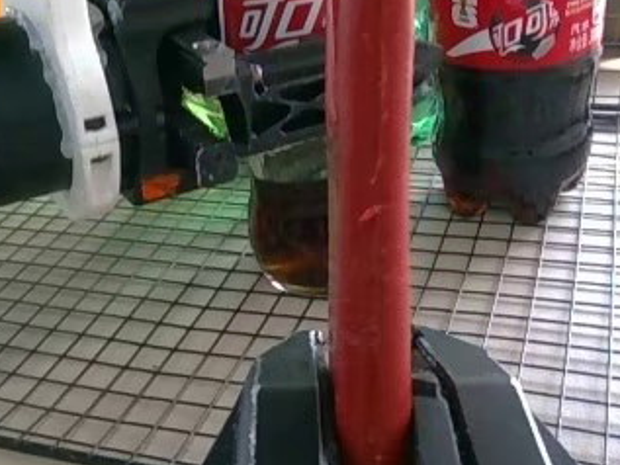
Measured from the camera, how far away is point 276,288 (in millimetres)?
283

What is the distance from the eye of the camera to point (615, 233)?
0.29 metres

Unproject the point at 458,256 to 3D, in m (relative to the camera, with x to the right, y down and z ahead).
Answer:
(0.055, 0.009, 0.289)

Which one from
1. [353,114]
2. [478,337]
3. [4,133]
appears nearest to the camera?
[353,114]

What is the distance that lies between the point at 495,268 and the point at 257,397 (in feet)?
0.71

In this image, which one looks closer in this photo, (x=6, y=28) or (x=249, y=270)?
(x=6, y=28)

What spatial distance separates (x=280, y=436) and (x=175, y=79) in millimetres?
155

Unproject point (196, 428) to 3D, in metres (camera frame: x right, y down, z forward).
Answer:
(-0.033, 0.058, 0.222)

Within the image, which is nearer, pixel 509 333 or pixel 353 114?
pixel 353 114

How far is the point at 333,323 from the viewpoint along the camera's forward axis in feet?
0.23

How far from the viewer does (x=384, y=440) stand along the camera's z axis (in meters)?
0.07

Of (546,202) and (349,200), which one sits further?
(546,202)

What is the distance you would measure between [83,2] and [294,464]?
153mm

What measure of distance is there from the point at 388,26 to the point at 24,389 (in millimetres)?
217

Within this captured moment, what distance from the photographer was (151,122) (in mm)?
209

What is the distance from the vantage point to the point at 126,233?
1.071 feet

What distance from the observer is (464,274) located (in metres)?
0.28

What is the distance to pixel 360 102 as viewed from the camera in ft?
0.22

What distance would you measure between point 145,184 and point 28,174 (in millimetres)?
33

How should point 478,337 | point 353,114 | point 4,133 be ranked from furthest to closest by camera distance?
point 478,337
point 4,133
point 353,114

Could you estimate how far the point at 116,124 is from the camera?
0.20m

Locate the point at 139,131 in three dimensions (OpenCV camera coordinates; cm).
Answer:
(-4.6, -2.7, 20.7)

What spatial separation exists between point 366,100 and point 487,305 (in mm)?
206
